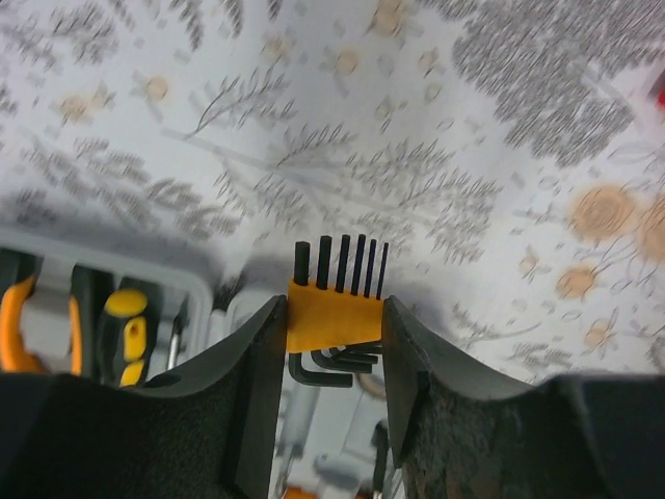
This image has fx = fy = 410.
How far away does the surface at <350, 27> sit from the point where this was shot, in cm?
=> 17.6 centimeters
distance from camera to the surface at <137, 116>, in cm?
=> 19.1 centimeters
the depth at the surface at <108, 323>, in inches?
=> 7.6 inches
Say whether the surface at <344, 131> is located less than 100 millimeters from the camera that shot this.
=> nope
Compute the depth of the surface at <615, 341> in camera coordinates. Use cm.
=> 23.0 centimeters
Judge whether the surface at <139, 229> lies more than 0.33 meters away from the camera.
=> nope
